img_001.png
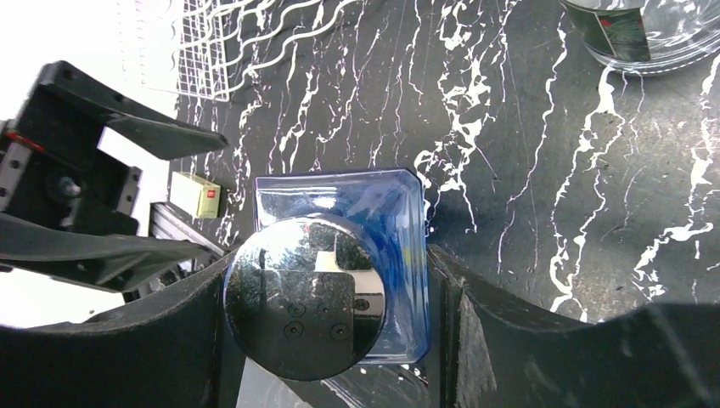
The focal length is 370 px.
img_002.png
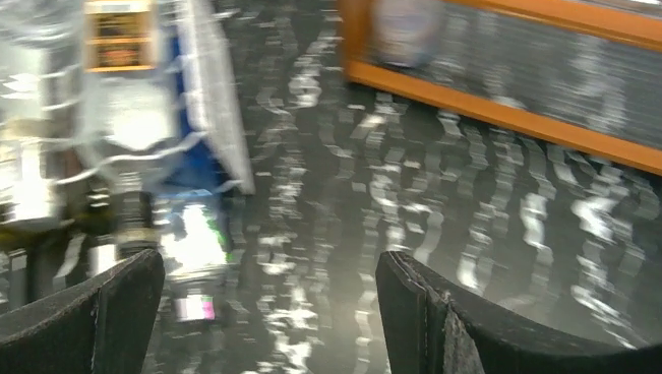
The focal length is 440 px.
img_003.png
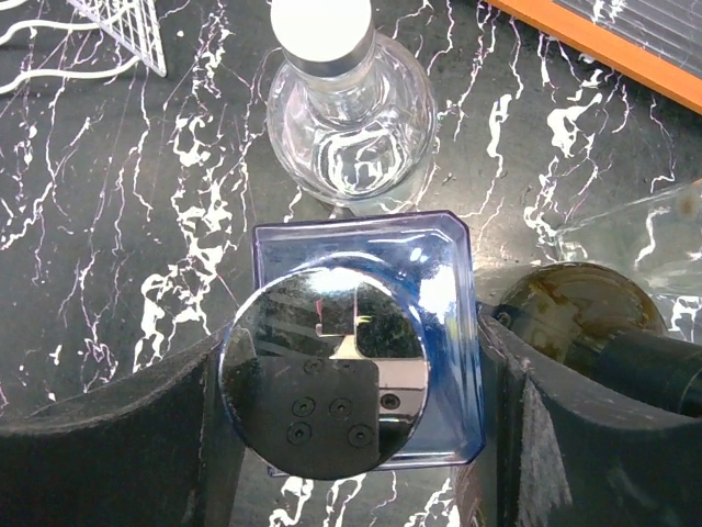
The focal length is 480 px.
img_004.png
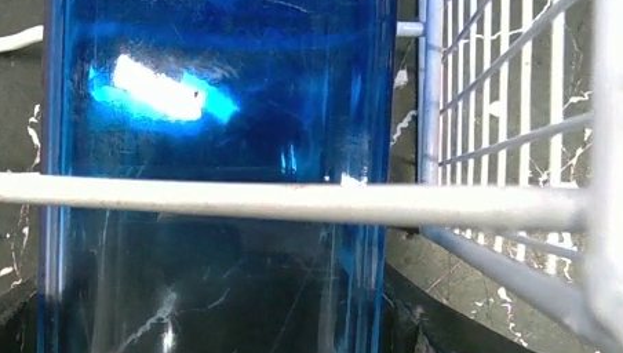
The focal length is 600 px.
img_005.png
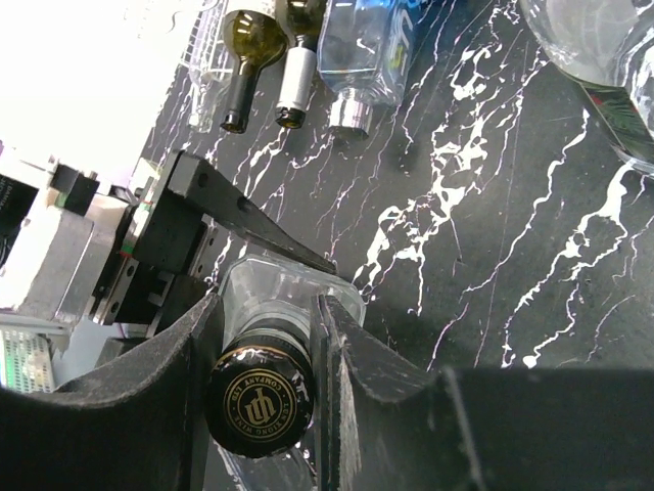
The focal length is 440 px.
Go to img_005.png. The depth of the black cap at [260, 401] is 110 millimetres.
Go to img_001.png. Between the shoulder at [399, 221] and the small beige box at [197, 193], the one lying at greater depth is the small beige box.
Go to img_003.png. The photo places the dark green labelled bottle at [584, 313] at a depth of 166 millimetres.
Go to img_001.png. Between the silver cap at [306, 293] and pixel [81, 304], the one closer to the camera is the silver cap at [306, 293].
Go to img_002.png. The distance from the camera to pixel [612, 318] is 396 millimetres.
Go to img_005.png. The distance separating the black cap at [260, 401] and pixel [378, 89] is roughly 290 millimetres.
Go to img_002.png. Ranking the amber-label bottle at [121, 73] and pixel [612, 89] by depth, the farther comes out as pixel [612, 89].
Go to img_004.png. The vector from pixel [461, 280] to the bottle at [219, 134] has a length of 97 millimetres.
